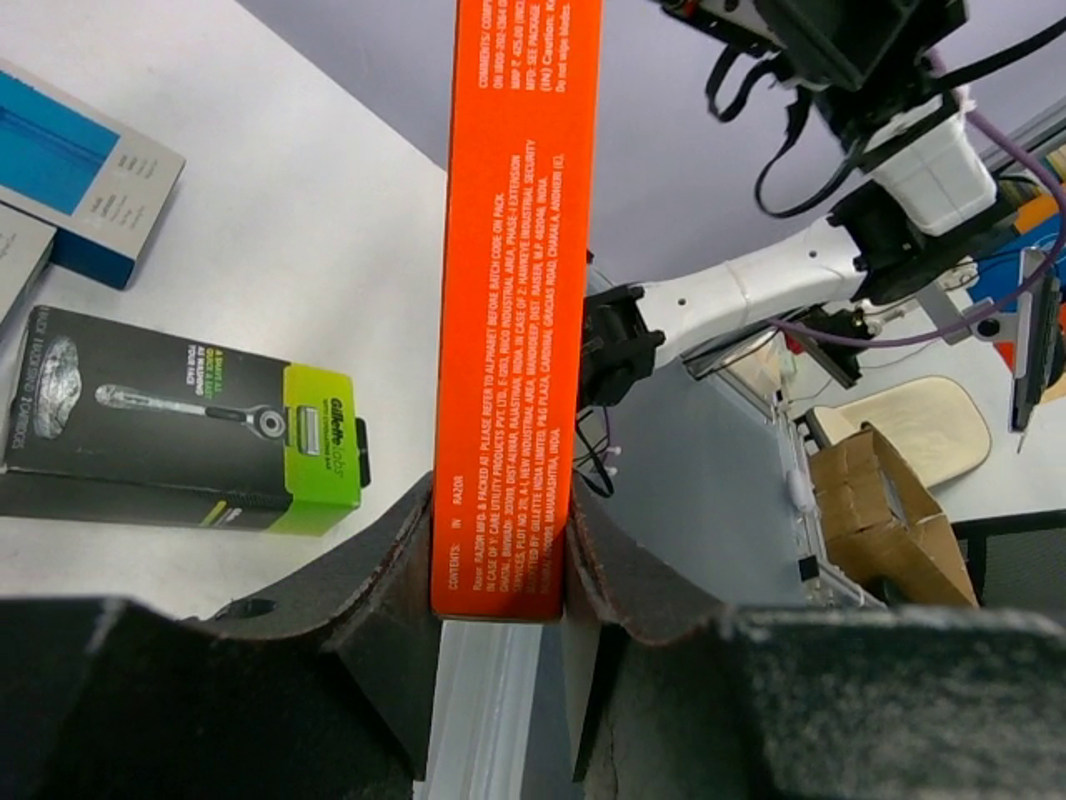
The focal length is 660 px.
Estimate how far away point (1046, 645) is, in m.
0.034
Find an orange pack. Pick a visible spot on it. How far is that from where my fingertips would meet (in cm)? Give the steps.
Where the fingertips would meet: at (507, 482), depth ≈ 14.9 cm
Orange pack: at (527, 54), depth ≈ 10.9 cm
Forward = object depth - fingertip depth = 10.9 - 14.9 = -4.0 cm
Right of the fingertips ≈ 0.5 cm
Down from the fingertips ≈ -7.6 cm
Distance = √(forward² + right² + down²) = √((-4.0)² + 0.5² + (-7.6)²) = 8.6 cm
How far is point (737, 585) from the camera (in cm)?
74.8
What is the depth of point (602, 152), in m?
0.793
